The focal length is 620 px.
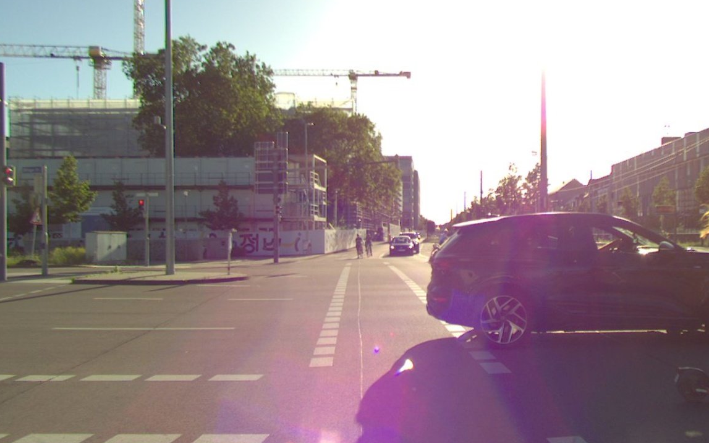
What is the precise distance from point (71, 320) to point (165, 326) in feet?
6.18

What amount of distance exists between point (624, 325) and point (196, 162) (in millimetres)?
53941

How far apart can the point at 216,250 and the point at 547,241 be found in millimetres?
41982

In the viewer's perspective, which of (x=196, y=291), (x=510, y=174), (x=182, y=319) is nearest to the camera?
(x=182, y=319)

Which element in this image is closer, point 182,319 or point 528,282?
point 528,282

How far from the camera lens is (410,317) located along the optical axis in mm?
7495

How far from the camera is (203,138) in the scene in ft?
234

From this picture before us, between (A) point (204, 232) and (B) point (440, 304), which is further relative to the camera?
(A) point (204, 232)

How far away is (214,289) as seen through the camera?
52.9 ft

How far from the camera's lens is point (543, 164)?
3336cm

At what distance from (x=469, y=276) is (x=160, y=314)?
6.59 metres

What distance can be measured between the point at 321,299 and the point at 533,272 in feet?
22.4

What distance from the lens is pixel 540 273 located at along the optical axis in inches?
287

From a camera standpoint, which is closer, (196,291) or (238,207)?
(196,291)

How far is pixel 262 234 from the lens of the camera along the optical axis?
54.7 metres

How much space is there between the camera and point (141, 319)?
11070 millimetres

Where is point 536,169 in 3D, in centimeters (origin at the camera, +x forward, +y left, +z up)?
(3779, -1150, 320)

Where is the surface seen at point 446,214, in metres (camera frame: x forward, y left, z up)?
(7.76, -1.18, 0.08)

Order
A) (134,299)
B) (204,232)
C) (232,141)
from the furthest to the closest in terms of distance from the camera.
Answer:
(232,141) → (204,232) → (134,299)

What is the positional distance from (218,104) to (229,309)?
55.8 m

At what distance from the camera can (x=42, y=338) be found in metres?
9.37

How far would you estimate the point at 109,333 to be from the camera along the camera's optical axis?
9725 millimetres

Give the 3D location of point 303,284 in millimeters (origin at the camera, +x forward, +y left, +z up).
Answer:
(16948, 1322, -1670)
